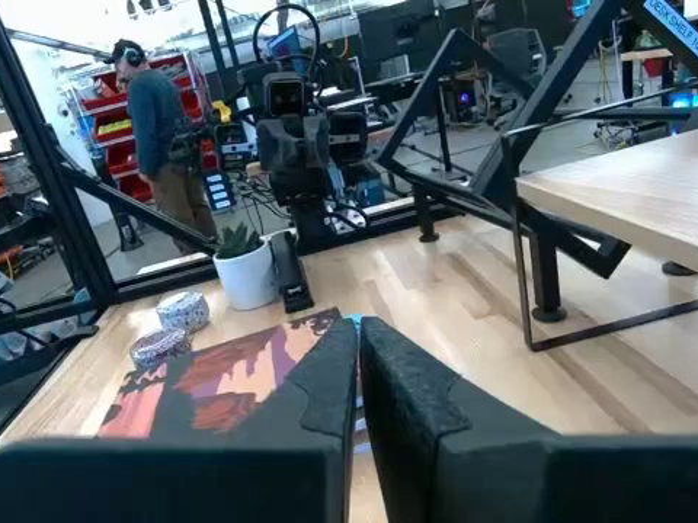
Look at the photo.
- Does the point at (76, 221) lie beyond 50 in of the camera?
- No.
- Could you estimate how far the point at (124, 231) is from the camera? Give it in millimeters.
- 4653 mm.
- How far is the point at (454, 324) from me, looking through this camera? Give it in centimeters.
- 46.7 cm.
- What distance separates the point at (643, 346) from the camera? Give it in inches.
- 14.8 in.
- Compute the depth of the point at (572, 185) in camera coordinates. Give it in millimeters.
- 307 mm.
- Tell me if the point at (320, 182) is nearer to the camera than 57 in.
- Yes.
